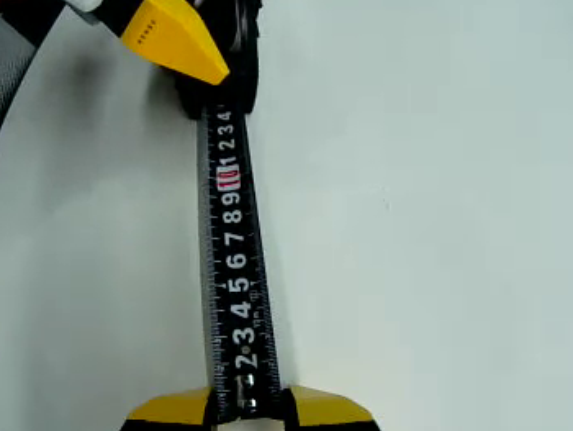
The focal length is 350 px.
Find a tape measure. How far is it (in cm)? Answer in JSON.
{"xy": [239, 335], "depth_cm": 12.0}
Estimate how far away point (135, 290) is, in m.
0.147
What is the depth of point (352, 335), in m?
0.133
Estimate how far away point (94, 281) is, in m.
0.150
